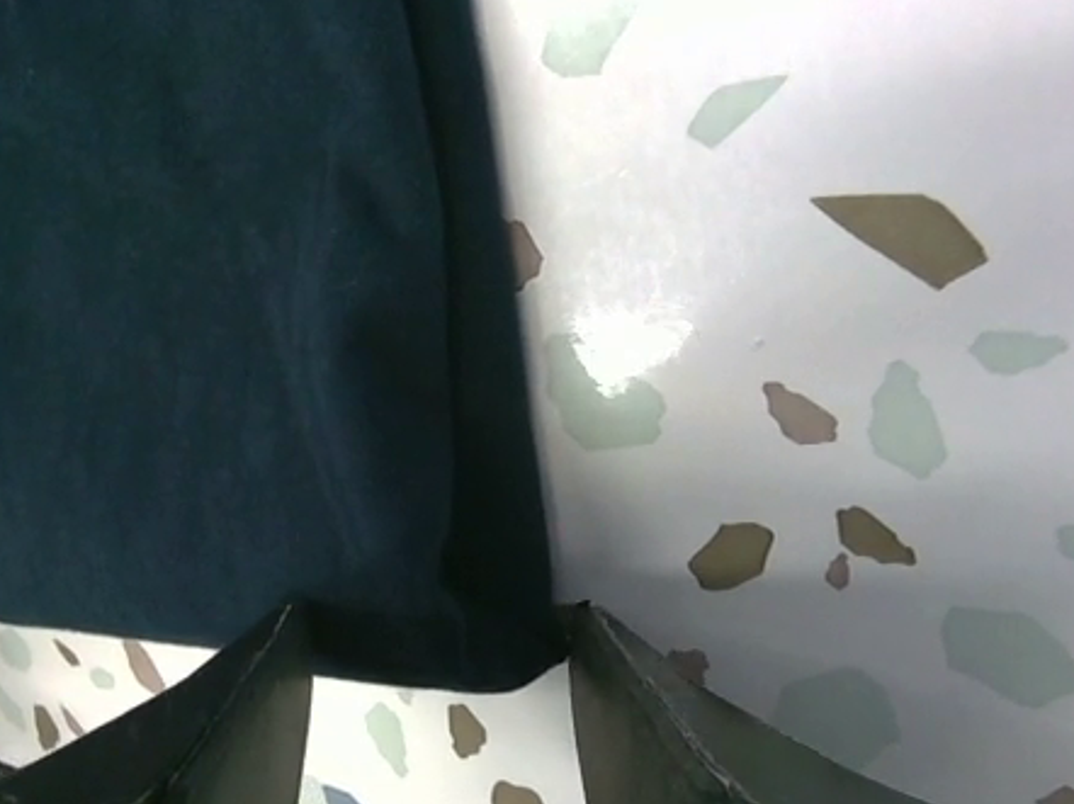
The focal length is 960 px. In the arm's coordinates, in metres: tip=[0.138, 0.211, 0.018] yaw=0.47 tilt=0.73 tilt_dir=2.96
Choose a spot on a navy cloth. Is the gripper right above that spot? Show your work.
Navy cloth: at (93, 229)
Where the gripper would land: (440, 632)
Gap right in the image ≈ -0.075 m
Gap up in the image ≈ 0.054 m
Image right, in the arm's axes = (cos(yaw), sin(yaw)) = (cos(0.47), sin(0.47)) = (0.892, 0.453)
Image up, in the arm's axes = (-sin(yaw), cos(yaw)) = (-0.453, 0.892)
Move = gap right × image right + gap up × image up = -0.075 × (0.892, 0.453) + 0.054 × (-0.453, 0.892) = (-0.091, 0.014) m
New position = tip + move = (0.138, 0.211) + (-0.091, 0.014) = (0.047, 0.225) m
Distance to move = √((-0.091)² + 0.014²) = 0.092 m
Lined up (within 0.02 m)? 0.092 ≥ 0.02, so no
